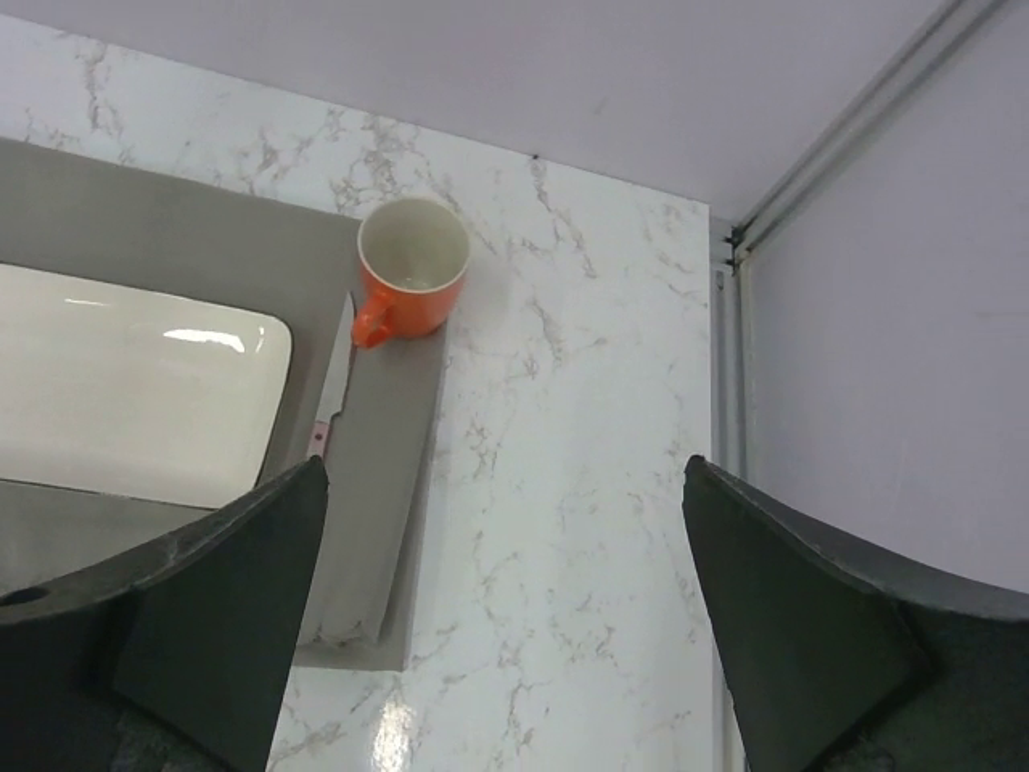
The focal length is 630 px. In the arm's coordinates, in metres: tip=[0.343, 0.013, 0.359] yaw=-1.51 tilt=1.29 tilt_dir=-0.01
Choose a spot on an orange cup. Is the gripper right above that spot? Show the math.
Orange cup: at (412, 242)
Spot straight below the gripper: (402, 602)
Error right in the image ~ -0.013 m
Error up in the image ~ 0.270 m
Image right, in the arm's axes = (cos(yaw), sin(yaw)) = (cos(-1.51), sin(-1.51)) = (0.061, -0.998)
Image up, in the arm's axes = (-sin(yaw), cos(yaw)) = (0.998, 0.061)
Move = error right * image right + error up * image up = -0.013 * (0.061, -0.998) + 0.270 * (0.998, 0.061) = (0.269, 0.029) m
Target = tip + move = (0.343, 0.013) + (0.269, 0.029) = (0.612, 0.042) m
Length of the move = sqrt(0.269**2 + 0.029**2) = 0.271 m
Lined up (within 0.02 m)? 0.271 >= 0.02, so no
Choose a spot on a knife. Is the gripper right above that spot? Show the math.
Knife: at (333, 390)
Spot straight below the gripper: (402, 602)
Error right in the image ~ -0.063 m
Error up in the image ~ 0.159 m
Image right, in the arm's axes = (cos(yaw), sin(yaw)) = (cos(-1.51), sin(-1.51)) = (0.061, -0.998)
Image up, in the arm's axes = (-sin(yaw), cos(yaw)) = (0.998, 0.061)
Move = error right * image right + error up * image up = -0.063 * (0.061, -0.998) + 0.159 * (0.998, 0.061) = (0.155, 0.073) m
Target = tip + move = (0.343, 0.013) + (0.155, 0.073) = (0.498, 0.086) m
Length of the move = sqrt(0.155**2 + 0.073**2) = 0.171 m
Lined up (within 0.02 m)? 0.171 >= 0.02, so no
